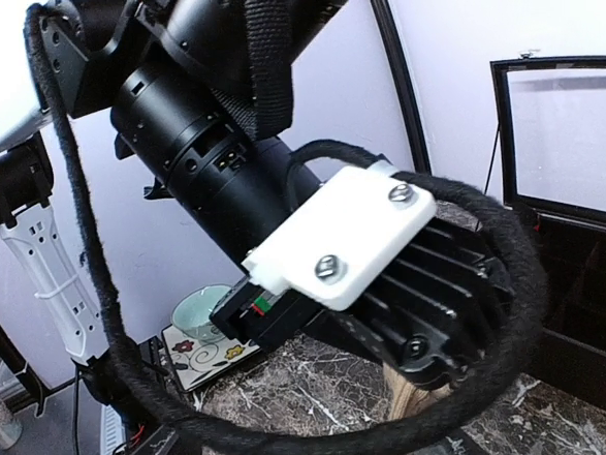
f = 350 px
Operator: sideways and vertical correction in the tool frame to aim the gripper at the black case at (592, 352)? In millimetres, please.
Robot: 270 to the right, 108 down
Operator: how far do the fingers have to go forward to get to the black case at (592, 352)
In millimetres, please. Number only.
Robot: 122
